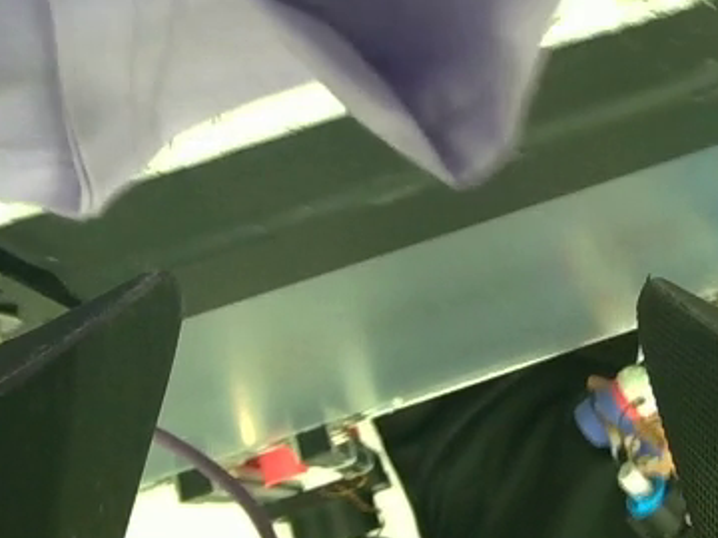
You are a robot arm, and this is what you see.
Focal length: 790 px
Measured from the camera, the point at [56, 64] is 17 centimeters away.
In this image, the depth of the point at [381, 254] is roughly 33 centimeters.
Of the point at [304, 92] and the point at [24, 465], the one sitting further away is the point at [304, 92].
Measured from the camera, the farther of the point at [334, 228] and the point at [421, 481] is the point at [421, 481].
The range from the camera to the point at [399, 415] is 98 centimeters.
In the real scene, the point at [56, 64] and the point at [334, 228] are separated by 14 centimeters, point to point.
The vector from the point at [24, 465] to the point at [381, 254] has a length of 24 centimeters.
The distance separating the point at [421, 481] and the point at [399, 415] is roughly 8 centimeters.
